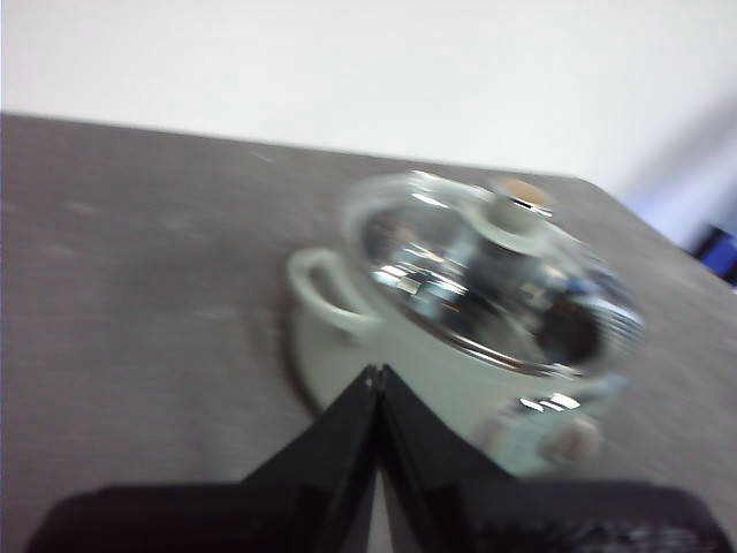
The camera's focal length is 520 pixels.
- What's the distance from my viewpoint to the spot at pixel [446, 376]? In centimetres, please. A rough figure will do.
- Approximately 31 cm.
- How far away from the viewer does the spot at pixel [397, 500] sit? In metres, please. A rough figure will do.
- Approximately 0.10 m.
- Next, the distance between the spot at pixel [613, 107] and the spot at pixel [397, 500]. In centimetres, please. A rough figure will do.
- Approximately 106 cm.
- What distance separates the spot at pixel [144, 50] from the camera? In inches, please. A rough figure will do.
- Approximately 24 in.
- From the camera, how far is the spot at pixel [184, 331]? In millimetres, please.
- Approximately 422 mm.
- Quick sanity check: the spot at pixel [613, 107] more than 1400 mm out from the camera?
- No.
